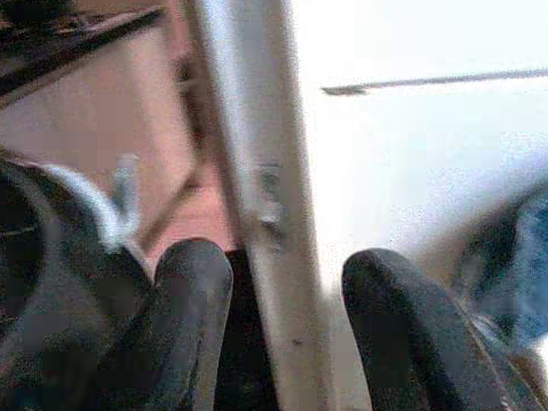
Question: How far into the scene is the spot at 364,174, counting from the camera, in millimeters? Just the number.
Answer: 278

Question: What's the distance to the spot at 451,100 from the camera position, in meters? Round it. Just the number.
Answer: 0.24

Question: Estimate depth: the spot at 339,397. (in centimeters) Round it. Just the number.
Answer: 40

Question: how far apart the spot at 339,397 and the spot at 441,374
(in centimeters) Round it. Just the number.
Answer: 37

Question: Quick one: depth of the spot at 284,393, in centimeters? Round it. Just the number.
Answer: 41

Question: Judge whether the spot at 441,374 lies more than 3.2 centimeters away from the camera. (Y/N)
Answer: Y

